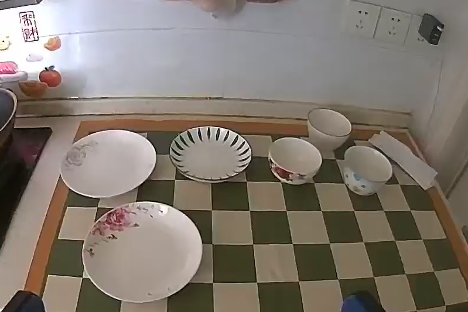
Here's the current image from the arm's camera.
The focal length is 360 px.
breadth of the pale-flowered plate at (108, 164) (centimetres)	21.6
farther one between the worktop and the pale-flowered plate at (108, 164)	pale-flowered plate
farther item, the rose plate at (142, 251) vs the plain white bowl at (329, 129)	plain white bowl
the striped plate at (211, 153) width (centimetres)	18.6
the red-flowered bowl at (294, 159) depth (centimetres)	78.3
